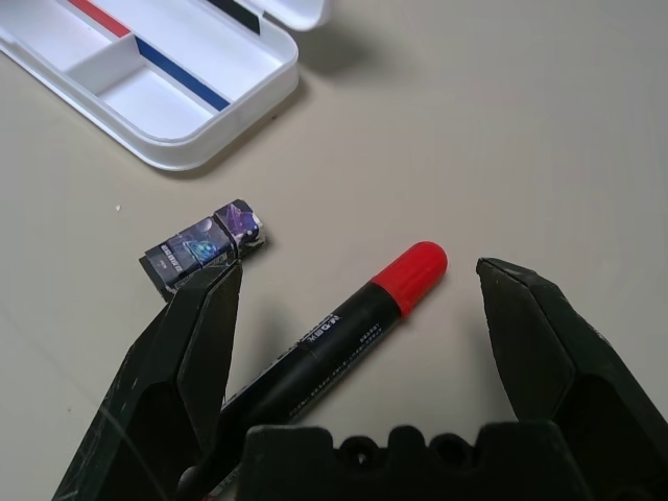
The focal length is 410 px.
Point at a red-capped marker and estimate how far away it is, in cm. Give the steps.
Position in the image: (355, 313)
Edges: (288, 350), (326, 392)
Apparent size = sqrt((326 - 288)^2 + (392 - 350)^2) = 57 px
Real size: about 1.9 cm
Depth = focal length * real size / apparent size = 410 * 1.9 / 57 = 13.7 cm
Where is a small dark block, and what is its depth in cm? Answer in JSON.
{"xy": [207, 245], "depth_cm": 14.5}
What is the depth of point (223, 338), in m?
0.10
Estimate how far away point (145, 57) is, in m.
0.19
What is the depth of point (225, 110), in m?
0.17
